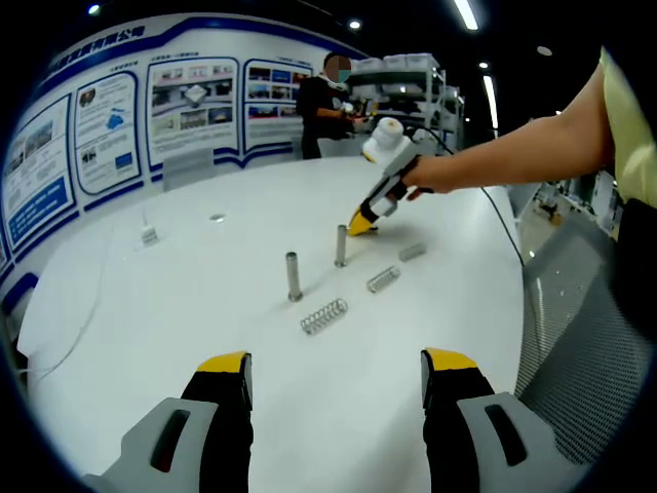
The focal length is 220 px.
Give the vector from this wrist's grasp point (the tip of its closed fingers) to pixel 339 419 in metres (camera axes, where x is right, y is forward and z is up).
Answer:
(0.001, 0.014, -0.069)

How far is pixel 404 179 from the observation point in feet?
0.981

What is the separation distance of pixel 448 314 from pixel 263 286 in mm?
229

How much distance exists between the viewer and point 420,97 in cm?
267.8

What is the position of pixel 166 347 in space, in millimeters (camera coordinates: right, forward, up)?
(-175, 164, -101)

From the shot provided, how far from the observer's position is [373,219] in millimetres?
347

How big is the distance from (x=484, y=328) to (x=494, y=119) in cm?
505.3

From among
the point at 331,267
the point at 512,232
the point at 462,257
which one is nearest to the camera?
the point at 331,267

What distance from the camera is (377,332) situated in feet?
0.682

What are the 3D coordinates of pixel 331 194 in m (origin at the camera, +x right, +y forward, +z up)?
(-0.005, 0.605, 0.164)

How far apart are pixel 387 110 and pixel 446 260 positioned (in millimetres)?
2396

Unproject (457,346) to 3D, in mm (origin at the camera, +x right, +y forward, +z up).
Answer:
(129, 184, -98)

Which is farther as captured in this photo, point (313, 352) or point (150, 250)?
point (150, 250)

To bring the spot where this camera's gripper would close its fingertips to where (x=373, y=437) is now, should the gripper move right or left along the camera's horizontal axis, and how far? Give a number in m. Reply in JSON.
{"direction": "right", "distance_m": 0.026}

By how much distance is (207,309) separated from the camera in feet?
0.720

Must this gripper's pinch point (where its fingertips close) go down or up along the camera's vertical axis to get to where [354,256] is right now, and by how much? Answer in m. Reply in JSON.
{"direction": "up", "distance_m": 0.052}

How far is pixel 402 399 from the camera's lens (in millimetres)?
143

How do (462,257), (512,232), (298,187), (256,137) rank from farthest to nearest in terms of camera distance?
(256,137)
(298,187)
(512,232)
(462,257)

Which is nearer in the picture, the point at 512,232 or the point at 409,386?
the point at 409,386

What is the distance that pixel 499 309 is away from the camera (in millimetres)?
223

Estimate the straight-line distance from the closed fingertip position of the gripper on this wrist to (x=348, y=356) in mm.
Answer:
77

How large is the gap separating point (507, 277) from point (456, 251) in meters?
0.112

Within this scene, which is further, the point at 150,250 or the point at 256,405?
the point at 150,250

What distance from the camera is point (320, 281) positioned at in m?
0.275

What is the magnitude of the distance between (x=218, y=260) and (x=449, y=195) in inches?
29.60

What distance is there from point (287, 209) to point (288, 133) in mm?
2292

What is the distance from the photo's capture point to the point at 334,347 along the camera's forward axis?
19.1 centimetres
